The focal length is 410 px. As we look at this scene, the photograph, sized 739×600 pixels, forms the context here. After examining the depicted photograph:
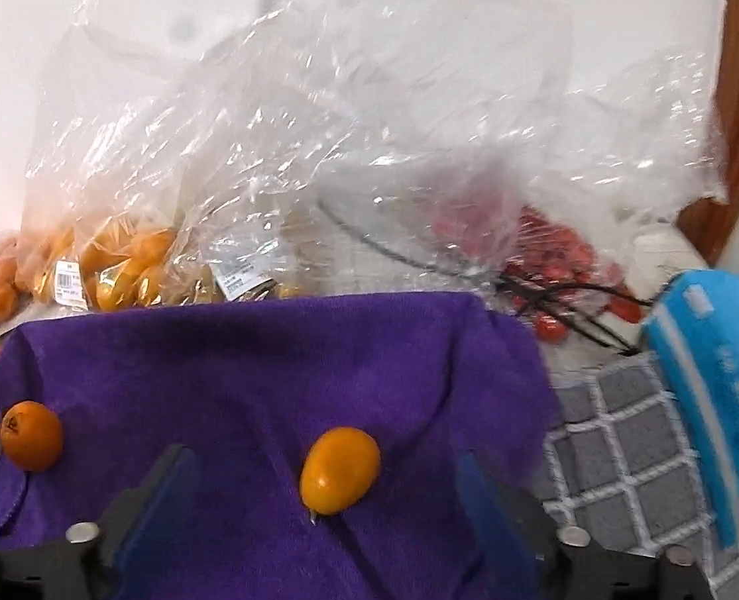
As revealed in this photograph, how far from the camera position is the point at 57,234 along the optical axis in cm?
26.4

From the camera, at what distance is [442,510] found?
16.8cm

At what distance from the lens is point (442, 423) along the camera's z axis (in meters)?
0.20

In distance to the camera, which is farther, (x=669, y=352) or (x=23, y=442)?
(x=669, y=352)

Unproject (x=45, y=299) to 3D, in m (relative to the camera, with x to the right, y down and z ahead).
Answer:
(-0.287, -0.009, 0.281)

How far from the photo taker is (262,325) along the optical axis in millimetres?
224

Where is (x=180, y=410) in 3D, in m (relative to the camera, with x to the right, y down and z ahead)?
(-0.107, 0.062, 0.209)

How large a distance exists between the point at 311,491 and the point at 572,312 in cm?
18.7

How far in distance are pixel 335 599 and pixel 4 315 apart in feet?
1.25

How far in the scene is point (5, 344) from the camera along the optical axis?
20.8 centimetres

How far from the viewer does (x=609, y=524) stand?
0.16m

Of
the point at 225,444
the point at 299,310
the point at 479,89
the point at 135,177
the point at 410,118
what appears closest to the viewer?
the point at 479,89

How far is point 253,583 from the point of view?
14.5cm

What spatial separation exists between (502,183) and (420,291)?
0.244 ft

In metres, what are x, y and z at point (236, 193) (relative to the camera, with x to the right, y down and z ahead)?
(-0.076, -0.065, 0.227)

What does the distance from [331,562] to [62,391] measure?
21.1 cm

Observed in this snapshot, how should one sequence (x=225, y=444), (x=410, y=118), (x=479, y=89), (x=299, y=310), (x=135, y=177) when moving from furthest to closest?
(x=135, y=177), (x=299, y=310), (x=225, y=444), (x=410, y=118), (x=479, y=89)

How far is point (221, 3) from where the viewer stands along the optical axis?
23.2 cm

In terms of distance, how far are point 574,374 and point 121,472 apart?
26.6cm

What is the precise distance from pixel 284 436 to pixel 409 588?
0.324ft

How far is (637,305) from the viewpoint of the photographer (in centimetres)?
25.2

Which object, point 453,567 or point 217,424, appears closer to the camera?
point 453,567

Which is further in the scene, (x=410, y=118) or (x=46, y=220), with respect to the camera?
(x=46, y=220)
